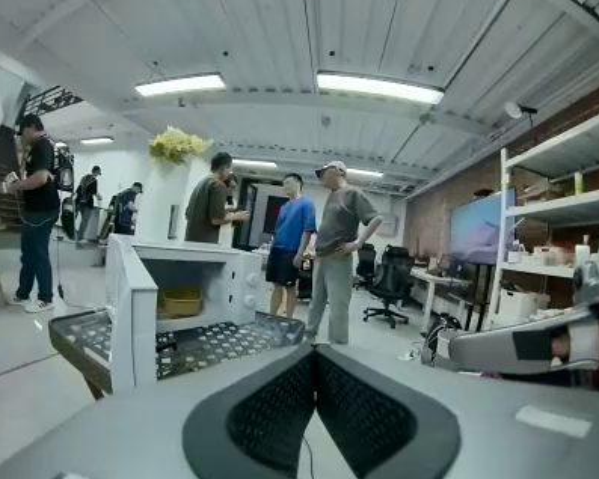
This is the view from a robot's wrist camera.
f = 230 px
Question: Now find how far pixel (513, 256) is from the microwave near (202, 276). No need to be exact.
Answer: Around 2.0 metres, point to point.

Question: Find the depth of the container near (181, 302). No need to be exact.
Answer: Estimated at 0.6 metres.

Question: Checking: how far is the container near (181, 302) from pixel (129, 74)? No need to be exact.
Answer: Somewhere around 3.6 metres.

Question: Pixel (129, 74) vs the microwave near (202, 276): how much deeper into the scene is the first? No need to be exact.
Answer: Depth difference is 1.5 metres.

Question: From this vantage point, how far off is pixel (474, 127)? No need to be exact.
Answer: Its depth is about 2.3 metres.

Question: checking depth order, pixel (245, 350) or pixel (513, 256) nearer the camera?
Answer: It's pixel (245, 350).

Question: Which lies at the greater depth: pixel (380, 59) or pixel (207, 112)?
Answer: Pixel (207, 112), I'd say.

